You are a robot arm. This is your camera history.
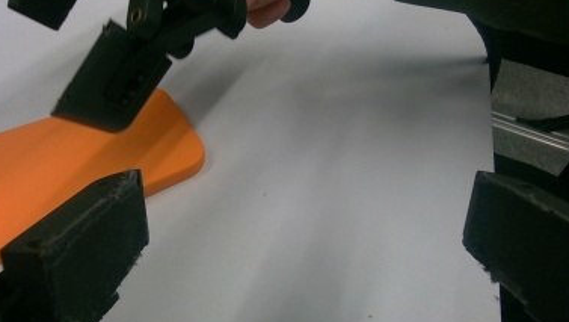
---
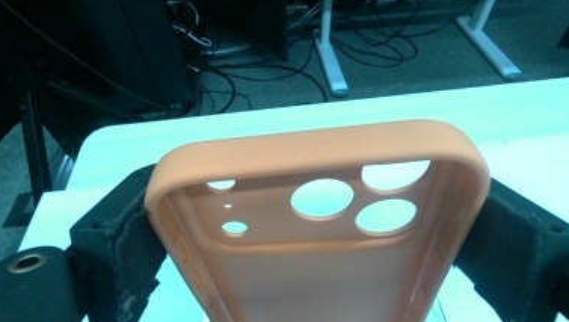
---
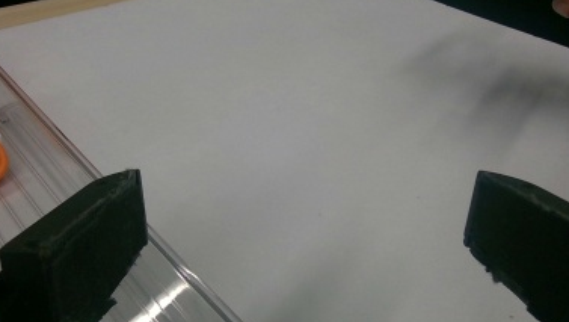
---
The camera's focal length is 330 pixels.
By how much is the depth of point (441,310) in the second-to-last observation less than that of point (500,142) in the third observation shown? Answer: 7.9 cm
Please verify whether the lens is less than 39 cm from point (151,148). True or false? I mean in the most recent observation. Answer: True
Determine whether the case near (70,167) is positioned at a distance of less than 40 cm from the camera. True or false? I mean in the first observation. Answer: True
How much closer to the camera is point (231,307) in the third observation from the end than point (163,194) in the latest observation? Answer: 4.8 cm
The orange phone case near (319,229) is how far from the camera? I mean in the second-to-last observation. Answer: About 8.7 cm
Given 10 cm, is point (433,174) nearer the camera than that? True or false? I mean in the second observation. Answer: True
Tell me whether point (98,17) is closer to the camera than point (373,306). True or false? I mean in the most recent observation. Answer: False
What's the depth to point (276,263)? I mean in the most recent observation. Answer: About 17.9 cm
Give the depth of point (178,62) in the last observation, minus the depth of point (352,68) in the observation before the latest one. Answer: -116.4 cm
